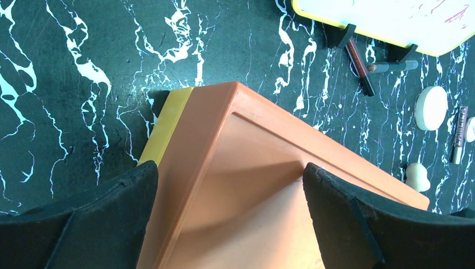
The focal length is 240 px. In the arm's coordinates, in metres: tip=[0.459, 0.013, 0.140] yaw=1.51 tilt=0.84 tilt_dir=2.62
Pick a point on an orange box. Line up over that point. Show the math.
Orange box: at (252, 185)
Where the gripper would land: (229, 165)
Gap right in the picture ≈ 0.009 m
Gap up in the picture ≈ -0.009 m
Picture right, in the arm's axes = (cos(yaw), sin(yaw)) = (cos(1.51), sin(1.51)) = (0.061, 0.998)
Picture up, in the arm's axes = (-sin(yaw), cos(yaw)) = (-0.998, 0.061)
Move = gap right × picture right + gap up × picture up = 0.009 × (0.061, 0.998) + (-0.009) × (-0.998, 0.061) = (0.010, 0.008) m
Target = tip + move = (0.459, 0.013) + (0.010, 0.008) = (0.469, 0.021) m
Length of the move = √(0.010² + 0.008²) = 0.013 m
Already lined up (within 0.02 m)? 0.013 < 0.02, so yes
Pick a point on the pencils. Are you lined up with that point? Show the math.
Pencils: at (358, 59)
Where the gripper would land: (229, 165)
Gap right in the picture ≈ 0.267 m
Gap up in the picture ≈ 0.101 m
Picture right, in the arm's axes = (cos(yaw), sin(yaw)) = (cos(1.51), sin(1.51)) = (0.061, 0.998)
Picture up, in the arm's axes = (-sin(yaw), cos(yaw)) = (-0.998, 0.061)
Move = gap right × picture right + gap up × picture up = 0.267 × (0.061, 0.998) + 0.101 × (-0.998, 0.061) = (-0.085, 0.273) m
Target = tip + move = (0.459, 0.013) + (-0.085, 0.273) = (0.374, 0.286) m
Length of the move = √((-0.085)² + 0.273²) = 0.286 m
Lined up (within 0.02 m)? 0.286 ≥ 0.02, so no
